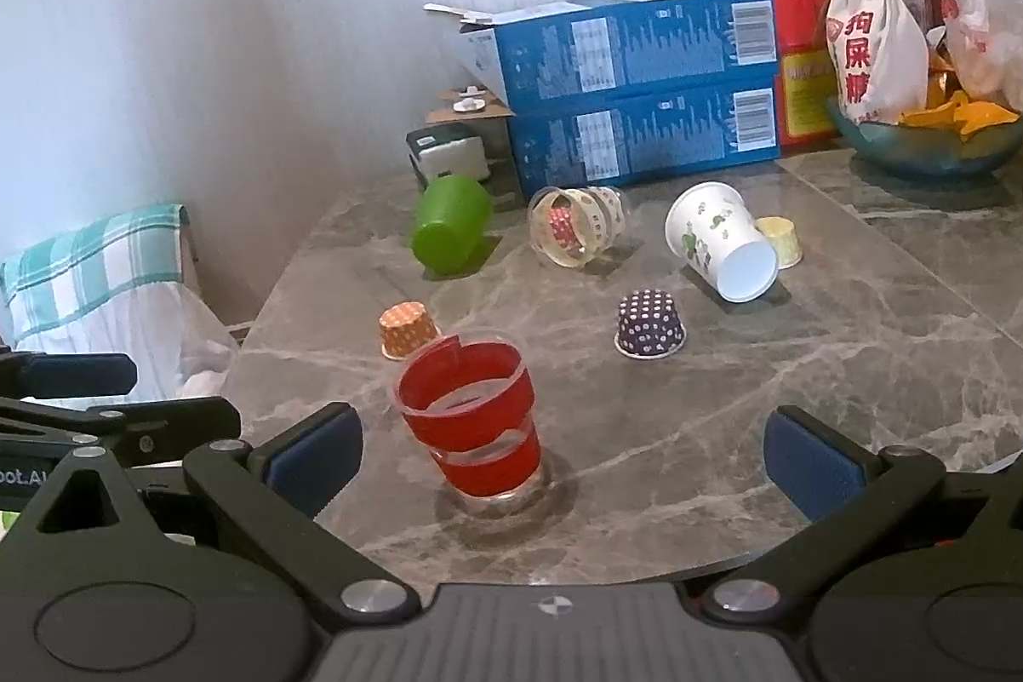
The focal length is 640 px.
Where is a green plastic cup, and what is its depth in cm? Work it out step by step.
Pixel: (455, 208)
Opposite edges: (416, 211), (482, 236)
Span in the image = √((482 - 416)² + (236 - 211)²) = 71 px
Physical span ≈ 6.5 cm
Distance from the camera = focal length × physical span / span in the image = 640 × 6.5 / 71 = 58.6 cm
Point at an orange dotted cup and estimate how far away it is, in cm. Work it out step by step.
Pixel: (403, 327)
Opposite edges: (380, 342), (429, 315)
Span in the image = √((429 - 380)² + (342 - 315)²) = 56 px
Physical span ≈ 4.3 cm
Distance from the camera = focal length × physical span / span in the image = 640 × 4.3 / 56 = 49.1 cm
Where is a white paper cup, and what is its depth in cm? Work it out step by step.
Pixel: (711, 231)
Opposite edges: (685, 192), (754, 298)
Span in the image = √((754 - 685)² + (298 - 192)²) = 126 px
Physical span ≈ 9.6 cm
Distance from the camera = focal length × physical span / span in the image = 640 × 9.6 / 126 = 48.8 cm
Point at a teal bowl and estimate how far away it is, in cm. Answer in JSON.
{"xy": [914, 153], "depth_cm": 53.0}
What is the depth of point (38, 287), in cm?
81.6
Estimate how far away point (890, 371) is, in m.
0.344
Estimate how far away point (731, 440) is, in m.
0.326
